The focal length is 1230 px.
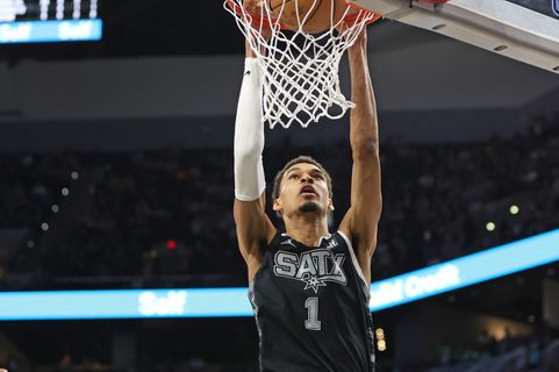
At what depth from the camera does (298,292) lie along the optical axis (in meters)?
4.08

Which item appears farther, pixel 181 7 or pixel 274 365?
pixel 181 7

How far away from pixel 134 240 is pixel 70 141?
2.78 meters

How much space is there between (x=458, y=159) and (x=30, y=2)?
7737 mm

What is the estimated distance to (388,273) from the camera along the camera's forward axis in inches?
699

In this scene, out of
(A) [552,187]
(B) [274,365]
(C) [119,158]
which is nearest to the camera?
(B) [274,365]

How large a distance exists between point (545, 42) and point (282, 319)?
1339 millimetres

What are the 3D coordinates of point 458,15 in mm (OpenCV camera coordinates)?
(602, -572, 4113)

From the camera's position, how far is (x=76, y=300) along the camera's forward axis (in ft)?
57.9

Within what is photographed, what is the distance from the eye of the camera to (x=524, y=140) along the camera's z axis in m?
18.6

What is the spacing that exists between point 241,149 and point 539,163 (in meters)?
14.1

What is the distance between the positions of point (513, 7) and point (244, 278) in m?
13.5

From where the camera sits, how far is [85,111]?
68.7 ft

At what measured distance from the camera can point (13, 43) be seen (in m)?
13.7

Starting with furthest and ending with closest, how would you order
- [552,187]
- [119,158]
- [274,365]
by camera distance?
[119,158], [552,187], [274,365]

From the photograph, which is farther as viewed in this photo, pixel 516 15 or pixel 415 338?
pixel 415 338

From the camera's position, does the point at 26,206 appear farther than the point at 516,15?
Yes

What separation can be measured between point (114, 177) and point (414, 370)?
19.7ft

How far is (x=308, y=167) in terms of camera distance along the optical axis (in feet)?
14.3

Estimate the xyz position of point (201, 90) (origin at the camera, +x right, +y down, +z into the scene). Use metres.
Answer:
(-1.34, -1.64, 21.07)

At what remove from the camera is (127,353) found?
1911cm

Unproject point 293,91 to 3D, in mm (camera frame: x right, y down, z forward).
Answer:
(57, -388, 5020)

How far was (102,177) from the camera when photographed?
1994 cm
